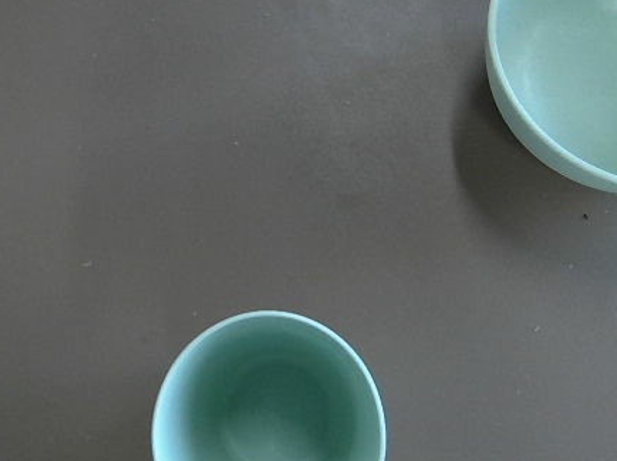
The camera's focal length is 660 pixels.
Operator: camera to the point at 215,43 distance pls
I need it in mm. No need to be exact.
Robot: 335
Operator: Estimate, in the real 3D scene, the distance from the point at 176,98 to the point at 304,206. I need it in mm. No need to be exact.
Robot: 85
Operator: distance between the point at 215,43 and the point at 544,277, in mm? No need to be exact.
Robot: 197
Operator: What is the depth value of the point at 176,325, in mm? No need to be exact.
Robot: 307
